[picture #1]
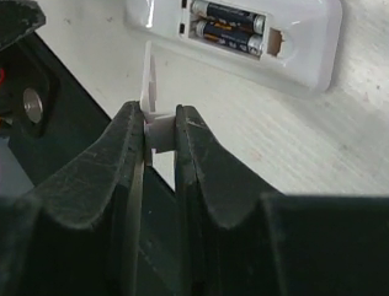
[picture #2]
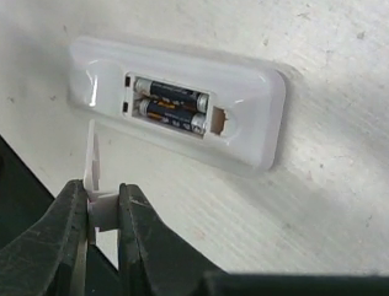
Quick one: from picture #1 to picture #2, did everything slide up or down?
down
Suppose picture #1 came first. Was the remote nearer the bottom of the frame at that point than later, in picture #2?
no
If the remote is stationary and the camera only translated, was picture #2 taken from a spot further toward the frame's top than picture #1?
yes
